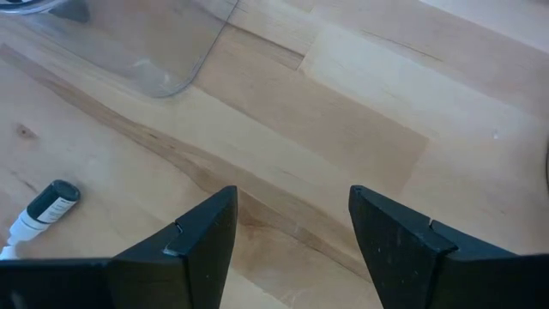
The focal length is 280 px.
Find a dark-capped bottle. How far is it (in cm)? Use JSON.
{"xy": [43, 211], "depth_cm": 17.3}
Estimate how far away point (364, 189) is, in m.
0.101
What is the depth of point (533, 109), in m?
0.175
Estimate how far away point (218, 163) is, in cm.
18.7
